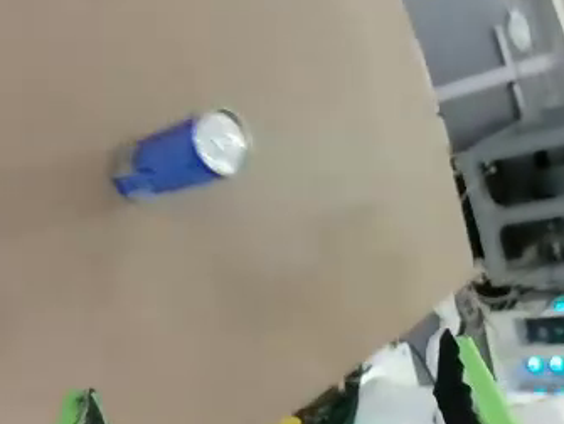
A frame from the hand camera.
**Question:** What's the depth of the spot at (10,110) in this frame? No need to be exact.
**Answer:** Depth: 456mm.

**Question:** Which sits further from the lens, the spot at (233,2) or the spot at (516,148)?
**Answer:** That would be the spot at (516,148).

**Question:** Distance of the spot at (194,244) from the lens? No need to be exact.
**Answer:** Roughly 565mm from the viewpoint.

